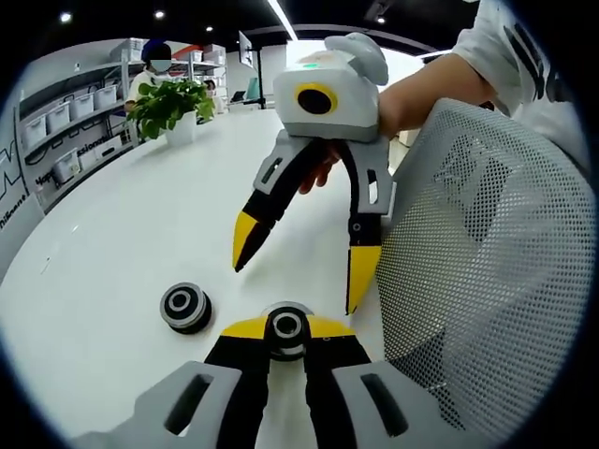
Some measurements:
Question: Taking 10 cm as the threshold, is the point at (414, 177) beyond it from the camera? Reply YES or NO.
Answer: YES

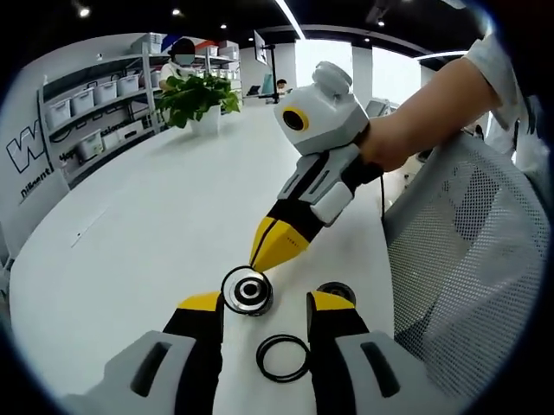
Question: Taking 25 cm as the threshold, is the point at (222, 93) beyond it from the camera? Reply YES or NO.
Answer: YES

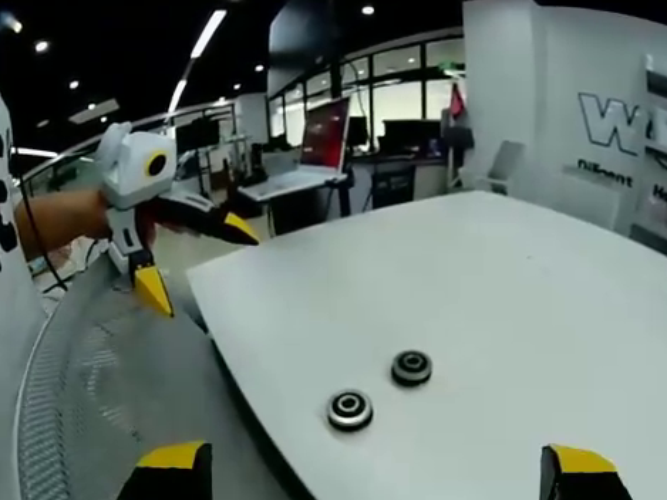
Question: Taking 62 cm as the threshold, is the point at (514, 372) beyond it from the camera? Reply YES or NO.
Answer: NO

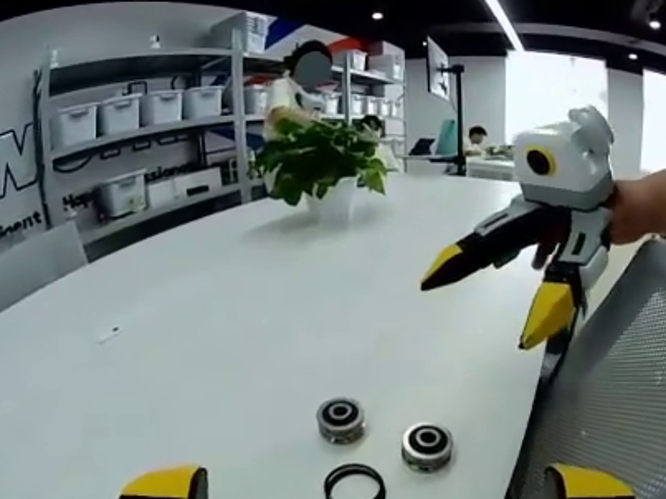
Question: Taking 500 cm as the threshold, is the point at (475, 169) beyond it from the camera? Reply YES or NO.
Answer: NO

